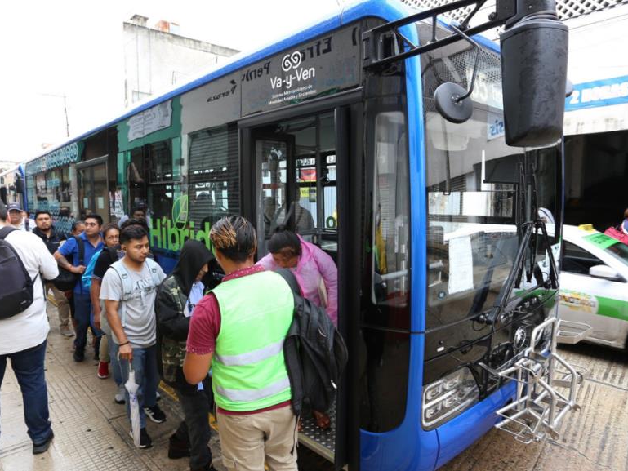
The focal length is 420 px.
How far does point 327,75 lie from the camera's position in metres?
2.53

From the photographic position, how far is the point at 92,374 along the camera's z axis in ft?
14.5

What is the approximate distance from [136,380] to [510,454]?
2.85 metres

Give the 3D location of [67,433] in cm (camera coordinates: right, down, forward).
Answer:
(-198, 159, 330)

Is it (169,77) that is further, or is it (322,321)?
(169,77)

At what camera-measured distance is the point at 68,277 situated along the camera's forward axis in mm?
4561

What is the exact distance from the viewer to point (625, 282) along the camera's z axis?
16.3 feet

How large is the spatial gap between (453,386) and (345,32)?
2.14 m

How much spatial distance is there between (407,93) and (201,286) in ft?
5.75

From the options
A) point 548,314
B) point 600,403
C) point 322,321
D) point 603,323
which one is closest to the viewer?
point 322,321

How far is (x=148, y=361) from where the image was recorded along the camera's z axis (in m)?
3.32

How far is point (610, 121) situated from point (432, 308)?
29.5ft

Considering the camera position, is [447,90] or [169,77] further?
[169,77]

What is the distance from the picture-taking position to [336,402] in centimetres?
247

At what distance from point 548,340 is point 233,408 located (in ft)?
7.63

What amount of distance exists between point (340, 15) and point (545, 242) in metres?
1.99

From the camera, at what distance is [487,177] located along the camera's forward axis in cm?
275

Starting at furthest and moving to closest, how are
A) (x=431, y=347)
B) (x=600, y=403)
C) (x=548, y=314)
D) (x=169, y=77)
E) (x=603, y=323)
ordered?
(x=169, y=77)
(x=603, y=323)
(x=600, y=403)
(x=548, y=314)
(x=431, y=347)

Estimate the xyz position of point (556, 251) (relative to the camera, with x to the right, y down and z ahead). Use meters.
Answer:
(1.94, 0.12, 3.51)

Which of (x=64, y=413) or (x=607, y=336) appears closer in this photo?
(x=64, y=413)

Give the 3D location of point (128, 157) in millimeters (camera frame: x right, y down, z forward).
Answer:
(-2179, -912, 4875)

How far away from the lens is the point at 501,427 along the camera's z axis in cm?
264

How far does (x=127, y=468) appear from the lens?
293 centimetres
